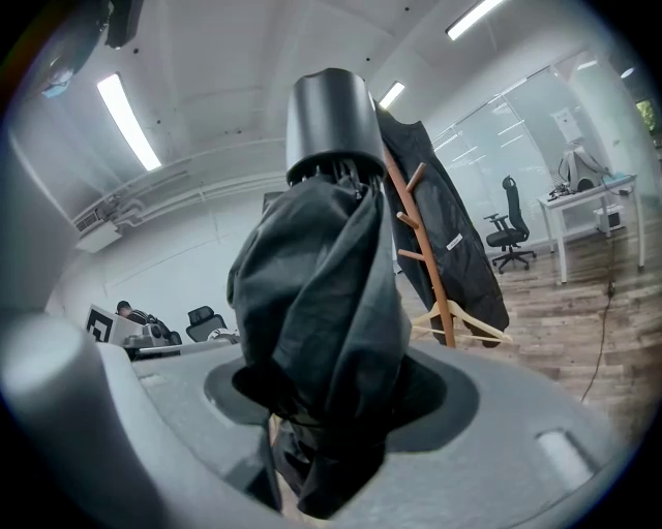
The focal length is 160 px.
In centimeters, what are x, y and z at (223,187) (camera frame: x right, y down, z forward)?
(-178.0, -120.7, 210.7)

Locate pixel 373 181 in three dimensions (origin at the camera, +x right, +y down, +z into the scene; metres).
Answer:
(0.023, -0.047, 0.084)

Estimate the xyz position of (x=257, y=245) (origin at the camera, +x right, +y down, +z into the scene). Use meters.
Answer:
(-0.034, -0.007, 0.065)

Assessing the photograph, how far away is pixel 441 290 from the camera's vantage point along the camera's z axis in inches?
17.45

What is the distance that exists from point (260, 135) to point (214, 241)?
220.3 centimetres

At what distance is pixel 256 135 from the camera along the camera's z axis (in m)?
2.360

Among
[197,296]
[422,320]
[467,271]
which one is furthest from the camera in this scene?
[197,296]

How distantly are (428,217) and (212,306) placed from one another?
2.850 m

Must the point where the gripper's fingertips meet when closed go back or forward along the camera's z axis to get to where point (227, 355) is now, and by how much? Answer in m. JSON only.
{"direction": "back", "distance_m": 0.042}

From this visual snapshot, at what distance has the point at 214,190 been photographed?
205.1 centimetres

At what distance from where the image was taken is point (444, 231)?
1.280ft

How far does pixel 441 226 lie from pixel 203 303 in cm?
294.1

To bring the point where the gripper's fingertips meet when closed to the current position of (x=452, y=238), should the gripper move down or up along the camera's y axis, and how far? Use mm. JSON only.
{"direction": "up", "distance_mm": 120}

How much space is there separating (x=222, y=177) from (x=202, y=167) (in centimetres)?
42.8

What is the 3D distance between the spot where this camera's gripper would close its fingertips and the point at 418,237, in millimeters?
455

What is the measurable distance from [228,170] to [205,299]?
2.283 meters

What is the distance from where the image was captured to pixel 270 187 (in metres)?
2.735

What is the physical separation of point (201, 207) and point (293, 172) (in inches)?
128.60

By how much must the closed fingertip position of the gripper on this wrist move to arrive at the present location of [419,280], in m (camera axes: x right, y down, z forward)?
(0.352, 0.023, 0.474)

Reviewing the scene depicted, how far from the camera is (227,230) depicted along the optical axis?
2.384 meters

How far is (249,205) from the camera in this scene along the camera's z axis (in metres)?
2.639

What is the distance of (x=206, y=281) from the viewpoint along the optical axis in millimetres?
2092

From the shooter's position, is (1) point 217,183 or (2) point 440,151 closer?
(1) point 217,183

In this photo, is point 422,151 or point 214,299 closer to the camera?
point 422,151

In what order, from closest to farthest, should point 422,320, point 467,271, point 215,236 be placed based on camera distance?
point 467,271 < point 422,320 < point 215,236

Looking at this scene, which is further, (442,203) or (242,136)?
(242,136)

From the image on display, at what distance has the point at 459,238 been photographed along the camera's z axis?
375mm
